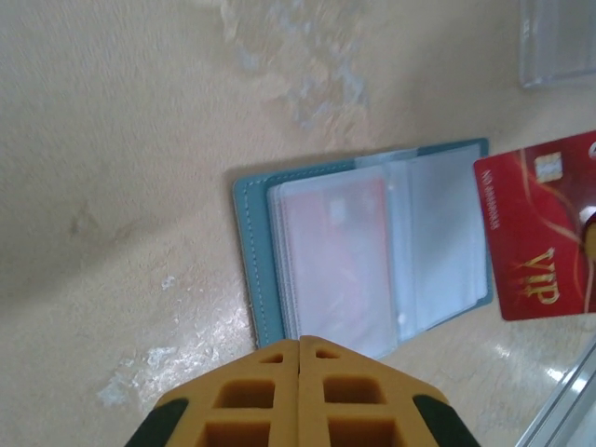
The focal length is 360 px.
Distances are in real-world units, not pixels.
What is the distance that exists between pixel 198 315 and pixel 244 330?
0.071 ft

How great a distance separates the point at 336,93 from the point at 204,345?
4.79 inches

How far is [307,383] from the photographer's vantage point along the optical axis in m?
0.068

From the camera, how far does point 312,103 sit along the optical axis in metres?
0.157

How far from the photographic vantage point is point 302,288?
0.158 meters

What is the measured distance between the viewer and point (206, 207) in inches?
5.48

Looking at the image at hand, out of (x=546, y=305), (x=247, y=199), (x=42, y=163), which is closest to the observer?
(x=42, y=163)

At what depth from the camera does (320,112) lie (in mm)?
159

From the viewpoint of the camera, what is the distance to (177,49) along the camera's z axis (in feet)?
0.417

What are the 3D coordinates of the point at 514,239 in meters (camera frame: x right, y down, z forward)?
(0.096, 0.008, 0.157)

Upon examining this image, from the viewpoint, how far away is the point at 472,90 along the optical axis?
0.684 feet

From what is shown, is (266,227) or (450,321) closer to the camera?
(266,227)

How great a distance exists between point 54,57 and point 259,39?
0.071 meters

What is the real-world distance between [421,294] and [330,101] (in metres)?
0.112

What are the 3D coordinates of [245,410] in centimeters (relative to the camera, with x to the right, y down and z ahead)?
(-0.8, 3.2, 6.1)

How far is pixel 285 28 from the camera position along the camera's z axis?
146 mm

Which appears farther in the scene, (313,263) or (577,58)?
(577,58)

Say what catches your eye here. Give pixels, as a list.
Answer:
- clear plastic case (559,41)
